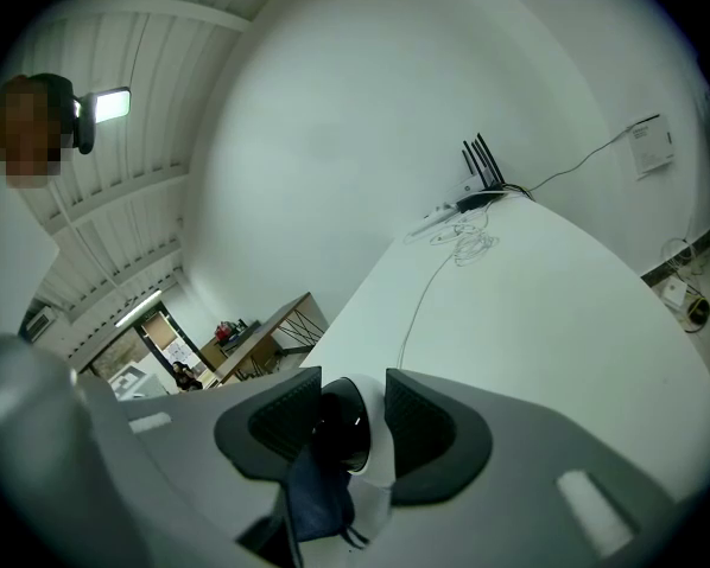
Please compare the spot at (232, 186) and the spot at (429, 416) and say which is nearer to the camera. Tell me briefly.
Looks like the spot at (429, 416).

Is the camera more than 200 cm away from the spot at (356, 282)?
No.

What is the distance between the camera and the spot at (262, 167) (cm)? A rough figure will do. Tell me briefly.
Maybe 110 cm.

Which is farther out, the spot at (248, 286) or the spot at (501, 224)? Answer in a sentence.
The spot at (248, 286) is further away.

Are the camera and the spot at (511, 320) more than 38 cm apart?
No.

Estimate how far the spot at (429, 416) lies from the spot at (501, 224) in the physical scene. (Unit: cm) A rough figure will do. Tell me briefly.
Somewhere around 48 cm.

